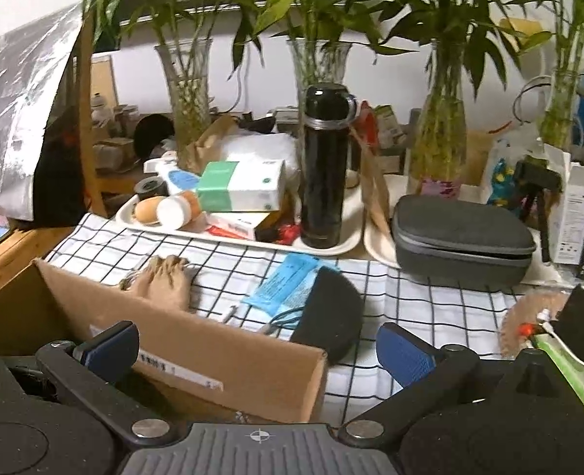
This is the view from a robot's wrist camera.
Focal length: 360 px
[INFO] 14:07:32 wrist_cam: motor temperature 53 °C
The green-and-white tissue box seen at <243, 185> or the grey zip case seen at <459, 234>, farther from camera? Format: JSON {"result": "green-and-white tissue box"}
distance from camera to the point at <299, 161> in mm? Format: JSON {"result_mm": 649}
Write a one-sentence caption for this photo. A gripper hovers by an open cardboard box on a table with a checked cloth, with assorted items and plant stems in glass vases behind.
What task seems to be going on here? Possibly sorting items on a table
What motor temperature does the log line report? 53 °C
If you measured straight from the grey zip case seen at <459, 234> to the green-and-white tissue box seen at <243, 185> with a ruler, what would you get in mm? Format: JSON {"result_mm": 325}
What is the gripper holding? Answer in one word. Nothing
